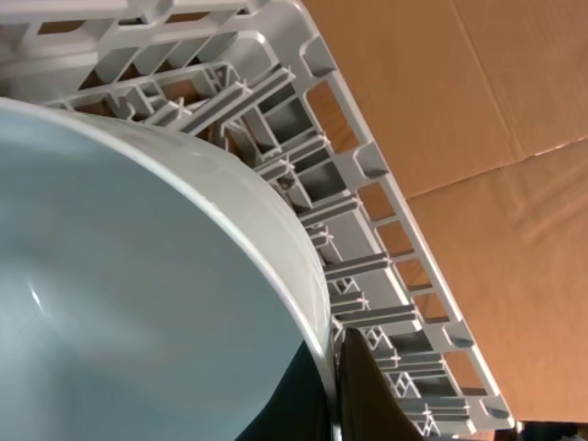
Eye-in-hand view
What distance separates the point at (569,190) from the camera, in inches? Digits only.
16.8

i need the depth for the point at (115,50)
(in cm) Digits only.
23.4

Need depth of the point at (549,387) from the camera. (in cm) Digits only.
54.7

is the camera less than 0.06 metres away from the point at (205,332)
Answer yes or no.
no

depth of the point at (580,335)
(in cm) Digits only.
49.0

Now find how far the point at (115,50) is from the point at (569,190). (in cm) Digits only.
46.1

